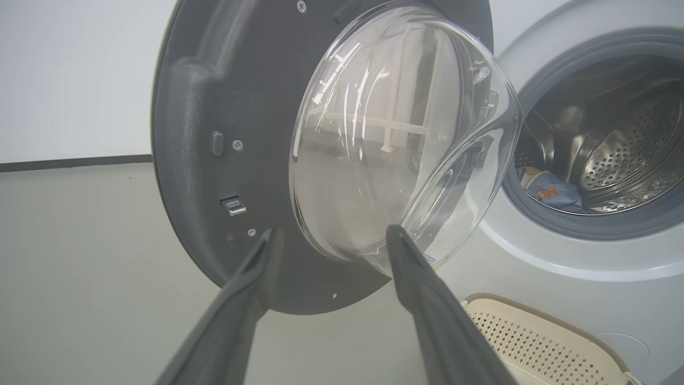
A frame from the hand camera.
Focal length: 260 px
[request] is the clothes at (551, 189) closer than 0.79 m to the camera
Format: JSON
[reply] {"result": true}
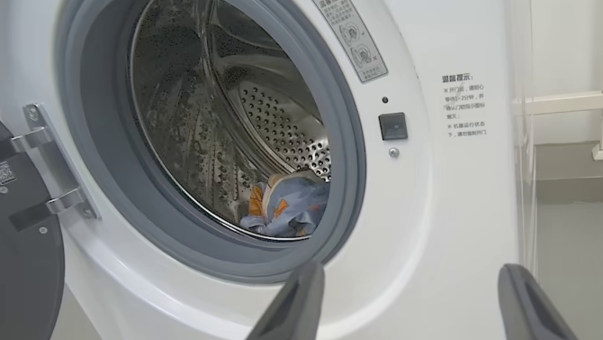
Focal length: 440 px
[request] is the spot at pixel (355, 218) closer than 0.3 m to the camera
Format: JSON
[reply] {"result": false}
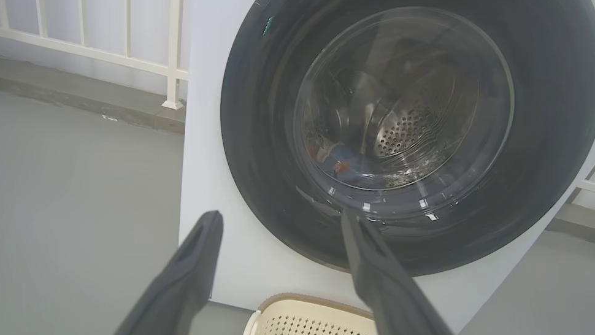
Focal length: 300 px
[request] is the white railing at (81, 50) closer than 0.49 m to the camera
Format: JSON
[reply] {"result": false}
